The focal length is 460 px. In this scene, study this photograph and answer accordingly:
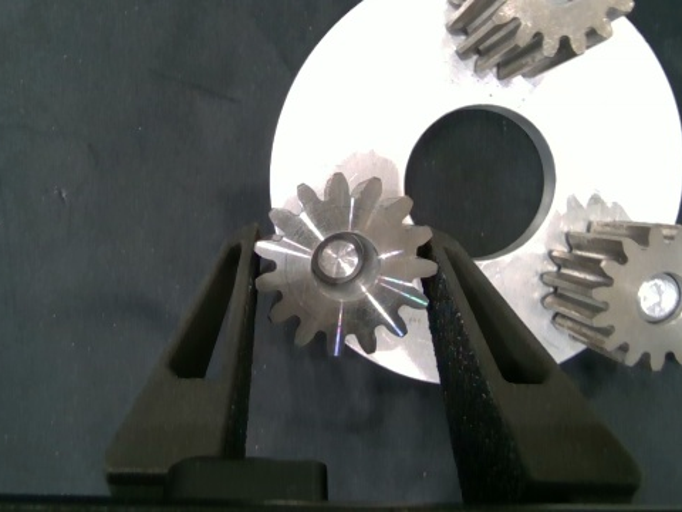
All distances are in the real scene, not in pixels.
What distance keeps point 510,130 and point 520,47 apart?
0.140 feet

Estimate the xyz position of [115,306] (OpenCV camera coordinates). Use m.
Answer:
(-0.080, 0.018, 0.157)

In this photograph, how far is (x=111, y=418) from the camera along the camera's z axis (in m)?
0.161

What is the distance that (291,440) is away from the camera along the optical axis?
0.564ft

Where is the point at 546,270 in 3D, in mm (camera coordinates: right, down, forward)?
(71, 5, 166)

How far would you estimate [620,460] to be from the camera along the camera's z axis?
0.227 feet

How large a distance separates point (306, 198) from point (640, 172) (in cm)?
12.7

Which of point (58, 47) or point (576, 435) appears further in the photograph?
point (58, 47)

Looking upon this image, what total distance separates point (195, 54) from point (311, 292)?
0.320ft

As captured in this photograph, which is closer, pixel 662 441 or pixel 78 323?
pixel 78 323

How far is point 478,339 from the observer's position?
89 millimetres

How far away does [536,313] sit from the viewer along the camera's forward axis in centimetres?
16.8

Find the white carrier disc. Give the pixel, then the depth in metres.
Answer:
[614,142], 0.165 metres

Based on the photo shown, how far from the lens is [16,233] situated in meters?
0.149

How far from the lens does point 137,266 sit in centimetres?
15.6

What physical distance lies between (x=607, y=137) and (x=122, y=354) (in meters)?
0.185

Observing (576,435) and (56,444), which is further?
(56,444)

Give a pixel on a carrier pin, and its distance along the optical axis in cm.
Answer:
(341, 262), 11.2 cm

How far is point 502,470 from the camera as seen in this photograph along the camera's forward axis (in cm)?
7.4
